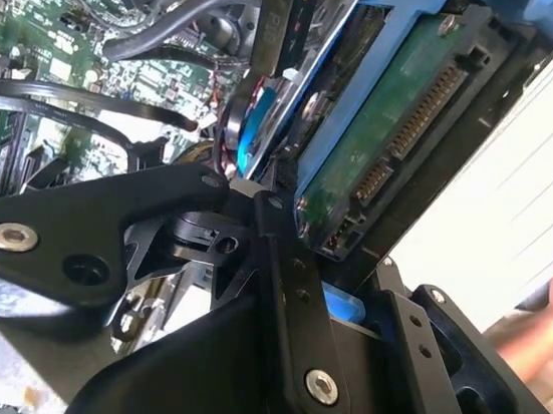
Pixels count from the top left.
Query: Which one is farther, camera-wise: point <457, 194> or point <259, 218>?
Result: Point <457, 194>
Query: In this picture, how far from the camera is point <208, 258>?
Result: 4 in
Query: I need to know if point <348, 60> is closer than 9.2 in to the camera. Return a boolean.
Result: True
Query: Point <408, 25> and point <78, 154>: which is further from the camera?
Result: Point <78, 154>
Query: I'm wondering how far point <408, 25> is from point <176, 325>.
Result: 8 in
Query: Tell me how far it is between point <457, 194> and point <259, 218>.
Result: 12 in
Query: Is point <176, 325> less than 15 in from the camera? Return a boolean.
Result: True
